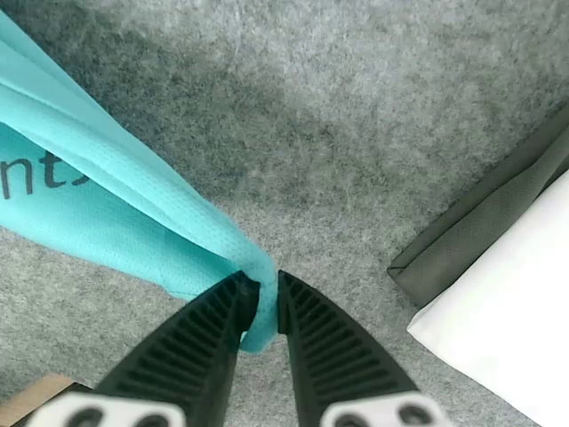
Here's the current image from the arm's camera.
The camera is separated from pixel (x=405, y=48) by 177 mm.
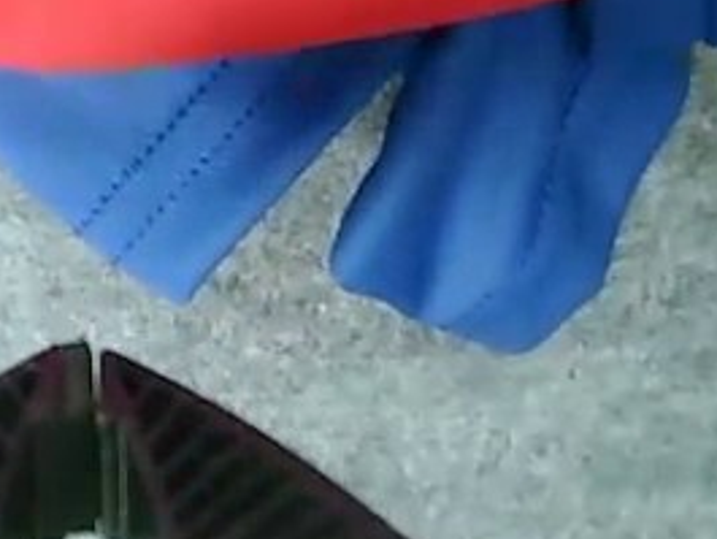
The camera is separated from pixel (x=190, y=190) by 166 mm.
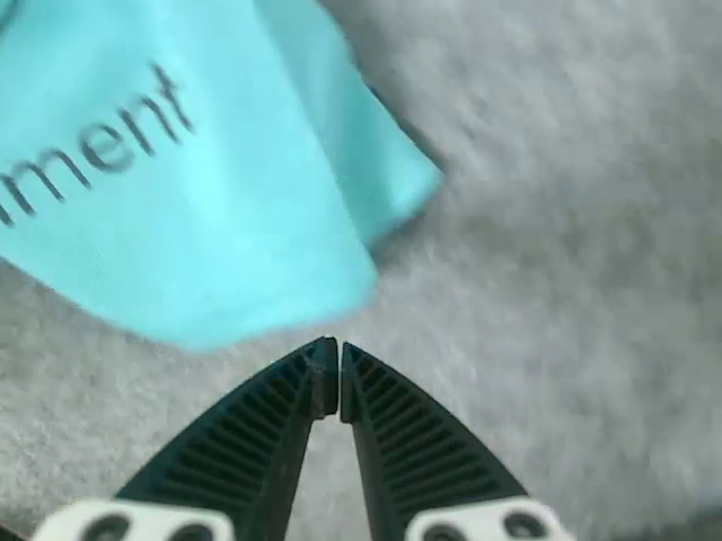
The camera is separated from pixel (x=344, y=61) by 150 mm.
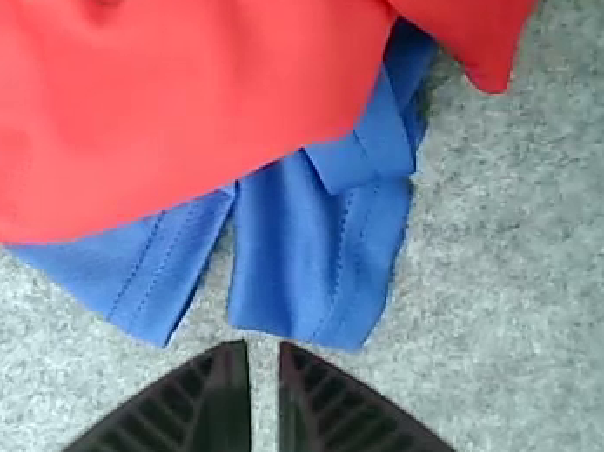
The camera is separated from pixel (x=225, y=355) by 126 mm.
